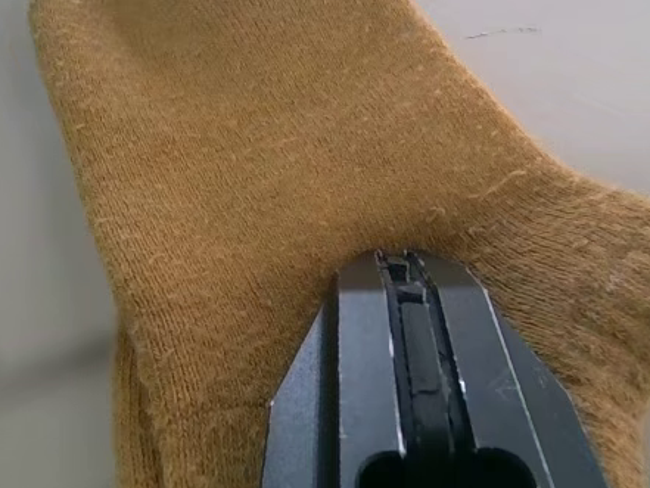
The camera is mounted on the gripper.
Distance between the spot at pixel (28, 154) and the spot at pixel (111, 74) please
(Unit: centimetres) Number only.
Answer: 2.7
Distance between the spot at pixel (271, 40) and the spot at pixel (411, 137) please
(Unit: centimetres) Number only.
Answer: 3.7
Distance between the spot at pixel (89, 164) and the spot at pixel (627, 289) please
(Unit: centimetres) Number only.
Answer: 9.3
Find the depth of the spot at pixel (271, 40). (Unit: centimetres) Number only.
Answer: 11.6
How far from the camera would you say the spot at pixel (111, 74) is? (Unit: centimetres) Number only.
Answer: 11.6
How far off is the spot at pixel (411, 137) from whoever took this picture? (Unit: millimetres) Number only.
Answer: 104
